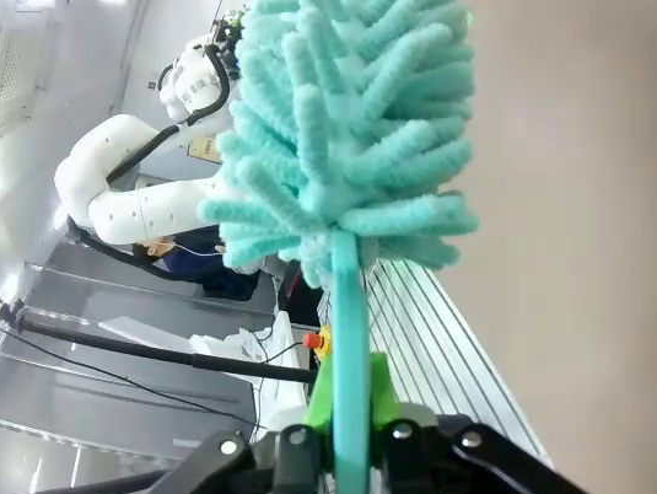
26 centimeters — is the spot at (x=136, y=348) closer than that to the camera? No.
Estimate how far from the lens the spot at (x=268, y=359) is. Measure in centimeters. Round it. 116 centimeters.
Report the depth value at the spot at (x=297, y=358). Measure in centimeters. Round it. 108 centimeters.
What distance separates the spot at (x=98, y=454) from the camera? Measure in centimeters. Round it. 228 centimeters.
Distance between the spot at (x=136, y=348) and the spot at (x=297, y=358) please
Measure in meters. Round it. 0.53 meters.
